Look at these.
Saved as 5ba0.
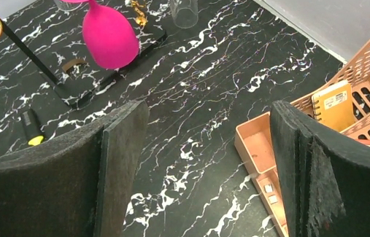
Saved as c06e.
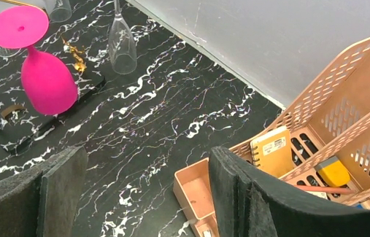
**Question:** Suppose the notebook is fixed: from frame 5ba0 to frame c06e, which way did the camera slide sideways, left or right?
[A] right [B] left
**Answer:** [A]

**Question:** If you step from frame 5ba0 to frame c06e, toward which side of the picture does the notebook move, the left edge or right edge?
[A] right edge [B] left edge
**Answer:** [B]

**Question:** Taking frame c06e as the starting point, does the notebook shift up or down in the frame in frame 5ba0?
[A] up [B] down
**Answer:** [A]

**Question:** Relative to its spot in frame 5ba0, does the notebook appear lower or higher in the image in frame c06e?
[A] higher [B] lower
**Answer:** [B]

